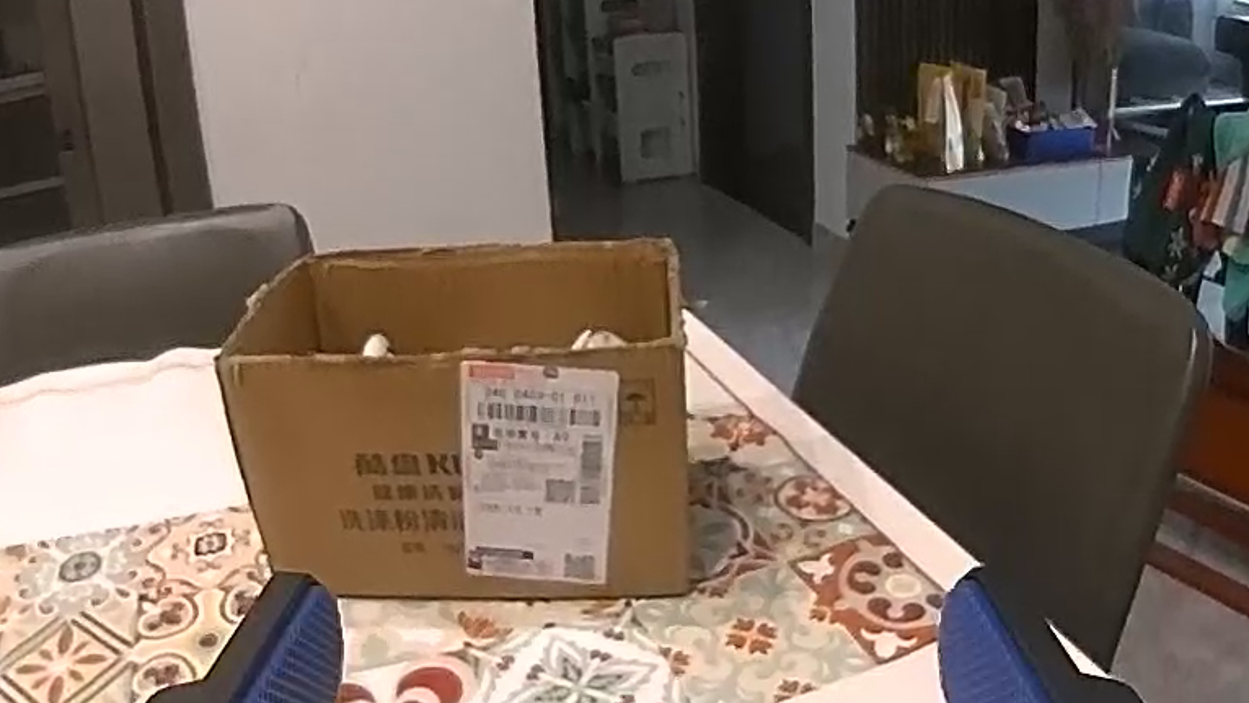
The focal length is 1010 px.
between the white shipping label and the box at (374,467), the smaller one irl is the white shipping label.
The direction the box at (374,467) must move sideways to be horizontally centred in the image is right.
the location of the white shipping label at (537,429) relative to the box at (374,467), in camera left/right, up/down, forward/back: 8.3 cm to the right, 2.1 cm up and 1.1 cm back
